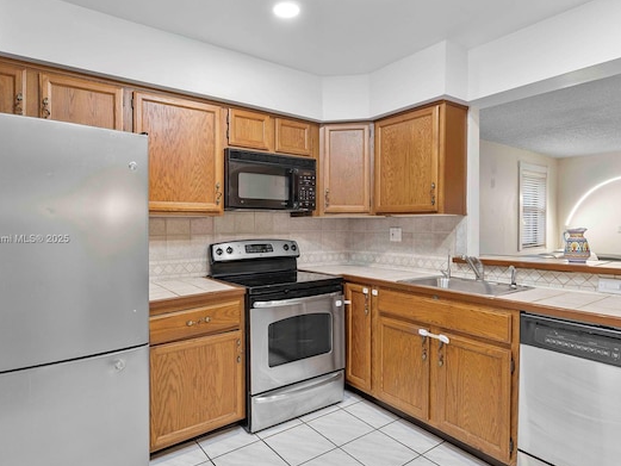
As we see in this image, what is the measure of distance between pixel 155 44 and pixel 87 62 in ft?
1.32

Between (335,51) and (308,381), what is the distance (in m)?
2.20

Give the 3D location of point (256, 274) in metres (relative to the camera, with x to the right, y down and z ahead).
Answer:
(-0.41, 0.31, 2.79)

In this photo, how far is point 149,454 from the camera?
1806 millimetres

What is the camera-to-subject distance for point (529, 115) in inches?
116

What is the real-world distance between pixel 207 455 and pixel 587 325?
1.95 metres

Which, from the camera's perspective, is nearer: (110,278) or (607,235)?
(110,278)

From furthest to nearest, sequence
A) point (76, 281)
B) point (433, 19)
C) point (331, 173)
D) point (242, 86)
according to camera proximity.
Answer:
point (331, 173), point (242, 86), point (433, 19), point (76, 281)

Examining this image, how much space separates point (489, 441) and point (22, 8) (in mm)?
3130

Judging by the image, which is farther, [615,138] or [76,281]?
[615,138]

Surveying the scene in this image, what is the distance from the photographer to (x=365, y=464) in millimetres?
1953

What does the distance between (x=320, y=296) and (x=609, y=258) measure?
1.98m

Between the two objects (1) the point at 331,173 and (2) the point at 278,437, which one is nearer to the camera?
(2) the point at 278,437

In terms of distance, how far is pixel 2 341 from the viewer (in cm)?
132

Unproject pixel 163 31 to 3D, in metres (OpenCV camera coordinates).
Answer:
(-0.87, -1.19, 2.20)

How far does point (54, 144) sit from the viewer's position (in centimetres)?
143

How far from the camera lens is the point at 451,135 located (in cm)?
252

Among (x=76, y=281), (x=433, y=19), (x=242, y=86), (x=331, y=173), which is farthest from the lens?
(x=331, y=173)

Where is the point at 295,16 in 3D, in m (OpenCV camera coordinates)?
(-0.09, -1.19, 2.07)

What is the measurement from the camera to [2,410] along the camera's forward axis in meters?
1.33

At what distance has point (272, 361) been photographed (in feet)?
7.55

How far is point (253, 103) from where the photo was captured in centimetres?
257

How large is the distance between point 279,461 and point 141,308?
1107mm
